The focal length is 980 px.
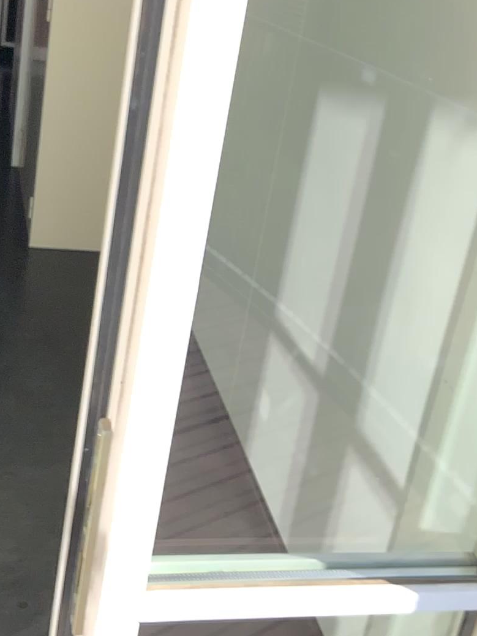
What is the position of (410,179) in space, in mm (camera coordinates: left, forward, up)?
(-333, 1886, 268)

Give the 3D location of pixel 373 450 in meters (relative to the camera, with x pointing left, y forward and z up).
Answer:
(-0.27, 1.97, -0.26)

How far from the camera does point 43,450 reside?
2755 mm

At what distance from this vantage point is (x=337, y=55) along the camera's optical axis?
230 centimetres

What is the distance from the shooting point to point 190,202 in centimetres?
74

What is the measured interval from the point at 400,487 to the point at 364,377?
316mm

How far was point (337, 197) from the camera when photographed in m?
2.24

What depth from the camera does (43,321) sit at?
3.45 m

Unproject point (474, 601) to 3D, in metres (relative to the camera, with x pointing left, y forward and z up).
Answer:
(-0.24, 1.03, -0.29)

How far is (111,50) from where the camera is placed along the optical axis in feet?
11.9

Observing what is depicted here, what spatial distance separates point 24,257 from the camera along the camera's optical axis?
3941mm

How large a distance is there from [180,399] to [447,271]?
3.64 feet

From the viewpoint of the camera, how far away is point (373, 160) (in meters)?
2.04

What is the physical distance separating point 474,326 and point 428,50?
0.58m

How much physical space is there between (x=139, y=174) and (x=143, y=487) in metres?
0.28

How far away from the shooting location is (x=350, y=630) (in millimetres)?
1683
